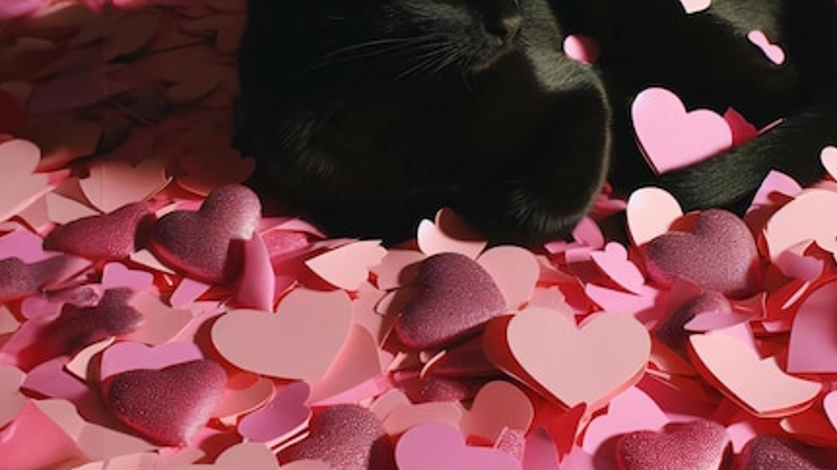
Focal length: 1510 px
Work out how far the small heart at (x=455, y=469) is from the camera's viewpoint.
76.2 cm

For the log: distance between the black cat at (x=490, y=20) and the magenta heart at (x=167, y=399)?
27.9 cm

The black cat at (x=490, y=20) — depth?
87.9 cm

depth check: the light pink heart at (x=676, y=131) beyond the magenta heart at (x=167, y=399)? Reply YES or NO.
YES

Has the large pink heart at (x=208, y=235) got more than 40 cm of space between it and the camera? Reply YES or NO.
YES

